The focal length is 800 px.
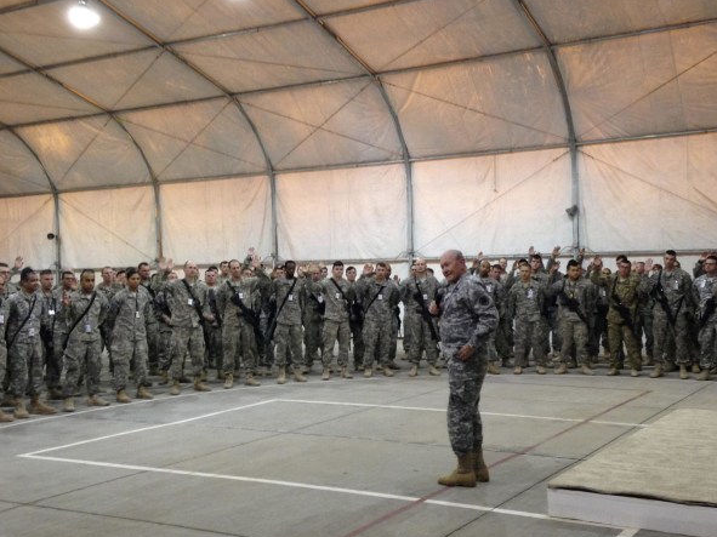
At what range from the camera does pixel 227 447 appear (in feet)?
25.7

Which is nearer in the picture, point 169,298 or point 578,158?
point 169,298

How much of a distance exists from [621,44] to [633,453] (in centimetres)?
1080

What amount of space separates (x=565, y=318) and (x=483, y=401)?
3.45 metres

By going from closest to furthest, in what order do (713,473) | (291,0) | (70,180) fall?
(713,473) < (291,0) < (70,180)

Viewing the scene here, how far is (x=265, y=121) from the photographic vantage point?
19318 millimetres

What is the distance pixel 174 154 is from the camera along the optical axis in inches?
835

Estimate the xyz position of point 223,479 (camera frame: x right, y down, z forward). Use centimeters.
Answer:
(-111, 173, 660)

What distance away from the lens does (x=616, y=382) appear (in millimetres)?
11831

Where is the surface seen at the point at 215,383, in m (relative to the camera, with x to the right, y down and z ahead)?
(-2.34, 1.88, 13.12)

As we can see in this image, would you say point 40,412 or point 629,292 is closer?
point 40,412

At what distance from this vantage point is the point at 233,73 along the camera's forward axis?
17.8 m

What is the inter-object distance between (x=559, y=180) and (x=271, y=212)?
756 centimetres

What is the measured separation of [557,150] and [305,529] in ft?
44.0

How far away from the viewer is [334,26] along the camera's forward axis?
615 inches

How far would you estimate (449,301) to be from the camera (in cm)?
643

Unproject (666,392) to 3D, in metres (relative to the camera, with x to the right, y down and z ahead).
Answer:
(4.11, 1.65, 10.66)

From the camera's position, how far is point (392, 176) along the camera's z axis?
19119mm

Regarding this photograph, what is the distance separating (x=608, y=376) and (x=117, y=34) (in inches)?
462

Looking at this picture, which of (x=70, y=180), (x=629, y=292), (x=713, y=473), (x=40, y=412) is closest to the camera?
(x=713, y=473)

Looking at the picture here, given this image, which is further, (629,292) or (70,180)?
(70,180)

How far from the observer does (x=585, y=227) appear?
1696cm

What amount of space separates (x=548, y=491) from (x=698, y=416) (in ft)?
9.40
